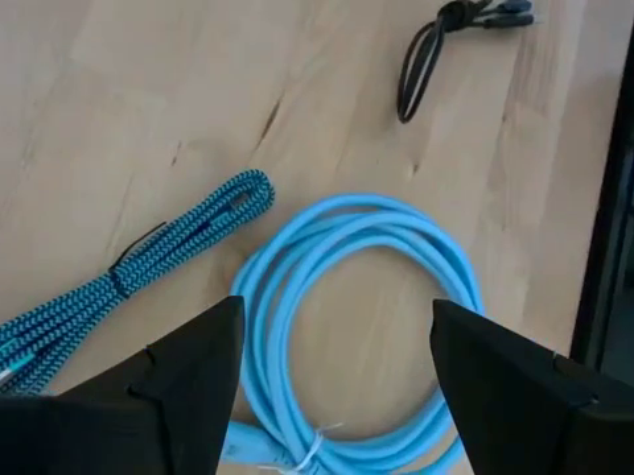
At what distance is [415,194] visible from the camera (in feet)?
0.814

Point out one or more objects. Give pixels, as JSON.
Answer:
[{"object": "light blue coiled cable", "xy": [352, 329]}, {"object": "teal braided cable", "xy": [95, 306]}]

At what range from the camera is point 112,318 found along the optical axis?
186mm

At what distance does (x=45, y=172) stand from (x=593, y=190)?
0.330m

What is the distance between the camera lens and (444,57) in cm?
26.4

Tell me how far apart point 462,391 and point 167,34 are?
0.667ft

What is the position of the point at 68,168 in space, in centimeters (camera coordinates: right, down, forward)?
(-11.1, -3.1, 18.5)

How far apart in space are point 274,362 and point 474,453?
4.67 inches

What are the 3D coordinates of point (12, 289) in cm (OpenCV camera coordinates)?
(-12.9, 2.2, 17.3)

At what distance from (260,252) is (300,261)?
19 millimetres

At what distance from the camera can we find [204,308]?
0.201 m

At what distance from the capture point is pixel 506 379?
0.074 m

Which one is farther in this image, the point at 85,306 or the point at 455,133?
the point at 455,133

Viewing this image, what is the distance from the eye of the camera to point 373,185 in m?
0.239

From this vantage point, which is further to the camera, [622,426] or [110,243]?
[110,243]

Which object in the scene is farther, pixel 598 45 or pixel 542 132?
pixel 598 45

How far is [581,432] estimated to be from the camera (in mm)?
58

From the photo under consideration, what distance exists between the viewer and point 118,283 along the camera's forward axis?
0.582ft
